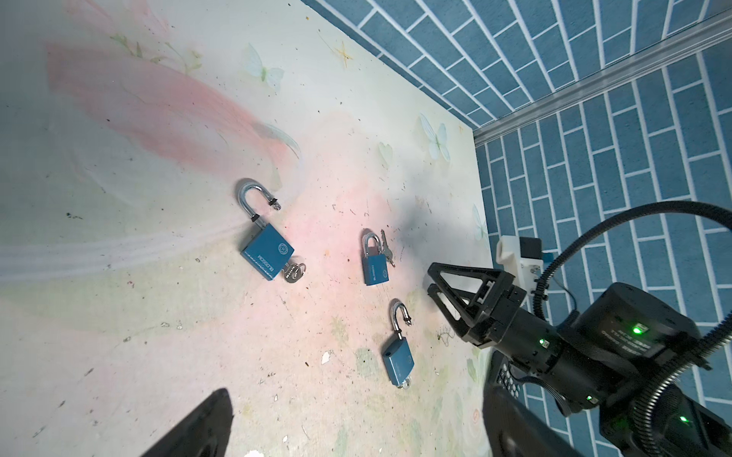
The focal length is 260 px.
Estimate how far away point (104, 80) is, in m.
0.181
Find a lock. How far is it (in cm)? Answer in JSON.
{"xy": [397, 354], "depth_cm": 33.2}
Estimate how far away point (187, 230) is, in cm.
20.3
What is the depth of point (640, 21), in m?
0.427
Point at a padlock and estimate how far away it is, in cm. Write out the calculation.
Pixel: (374, 262)
Opposite edges: (370, 232), (377, 283)
Span in the image = sqrt((377 - 370)^2 + (283 - 232)^2) = 51 px
Actual span ≈ 6.7 cm
Depth = focal length * actual span / span in the image = 260 * 6.7 / 51 = 34.2 cm
